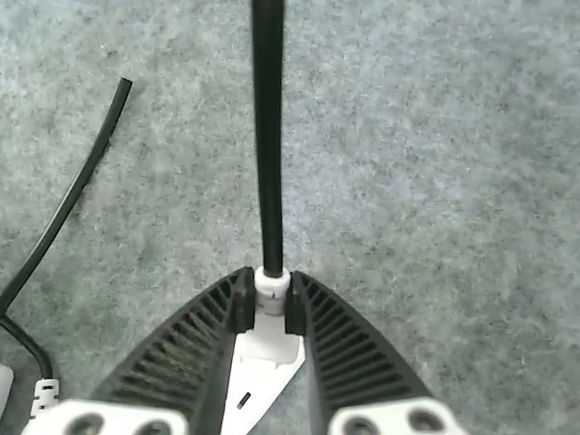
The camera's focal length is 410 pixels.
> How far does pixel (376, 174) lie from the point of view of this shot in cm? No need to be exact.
Somewhere near 18 centimetres.
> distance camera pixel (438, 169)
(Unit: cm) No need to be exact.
The camera is 18 centimetres from pixel (438, 169).
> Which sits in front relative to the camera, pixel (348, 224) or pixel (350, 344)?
Closer: pixel (350, 344)
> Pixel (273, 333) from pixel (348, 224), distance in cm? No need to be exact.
Looks like 7 centimetres.
